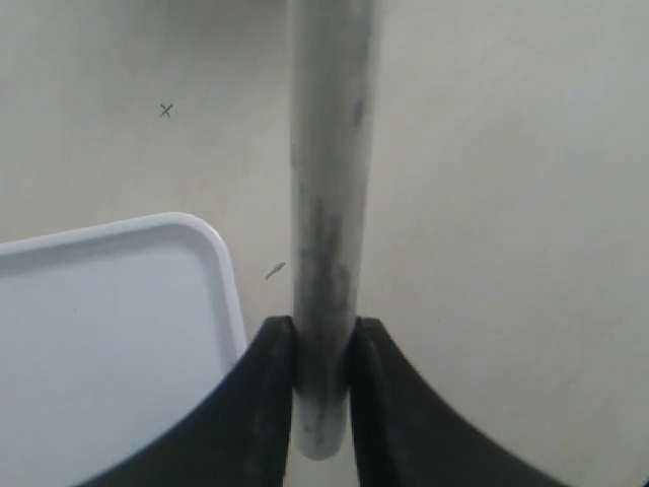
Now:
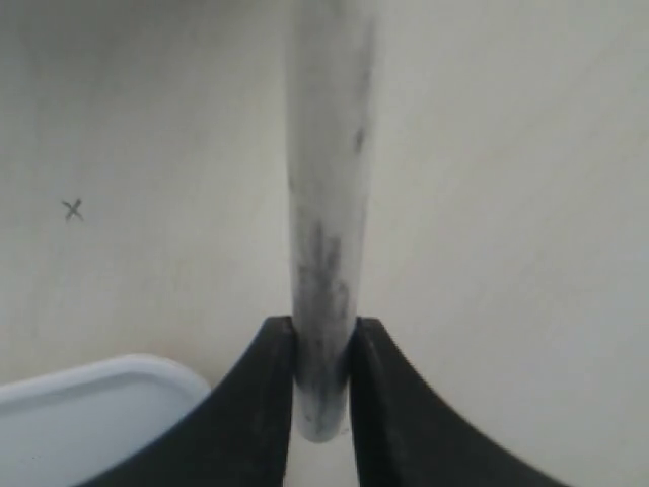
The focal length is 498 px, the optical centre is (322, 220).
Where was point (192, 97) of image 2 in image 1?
[253, 44]
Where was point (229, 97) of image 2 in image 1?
[275, 46]
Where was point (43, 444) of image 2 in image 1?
[91, 296]
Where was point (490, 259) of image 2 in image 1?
[430, 170]
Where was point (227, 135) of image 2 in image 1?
[270, 69]
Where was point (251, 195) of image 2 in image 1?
[278, 110]
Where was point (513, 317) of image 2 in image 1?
[446, 217]
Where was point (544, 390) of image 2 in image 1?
[470, 284]
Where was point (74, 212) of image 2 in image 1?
[166, 112]
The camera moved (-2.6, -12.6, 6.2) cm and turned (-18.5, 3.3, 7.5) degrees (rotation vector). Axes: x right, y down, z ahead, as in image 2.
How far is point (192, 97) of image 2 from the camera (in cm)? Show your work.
Same point in image 1: (253, 44)
Lens distortion: small
Corrected for the turn = (253, 44) rotated by (18.5, -3.3, -7.5) degrees = (168, -156)
Shift in y = -156 − 97 = -253 px
Pixels from centre = -156 − 220 = -376 px
Depth = (focal length × move down − pixels from centre × move ahead) / shift = (498 × (-12.6) − (-376) × 6.2) / (-253) = (-6274.8 − (-2331.2)) / (-253) = -3943.6 / (-253) = 15.6 cm
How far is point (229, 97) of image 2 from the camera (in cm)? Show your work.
Same point in image 1: (275, 46)
Lens distortion: small
Corrected for the turn = (275, 46) rotated by (18.5, -3.3, -7.5) degrees = (195, -156)
Shift in y = -156 − 97 = -253 px
Pixels from centre = -156 − 220 = -376 px
Depth = (focal length × move down − pixels from centre × move ahead) / shift = (498 × (-12.6) − (-376) × 6.2) / (-253) = (-6274.8 − (-2331.2)) / (-253) = -3943.6 / (-253) = 15.6 cm
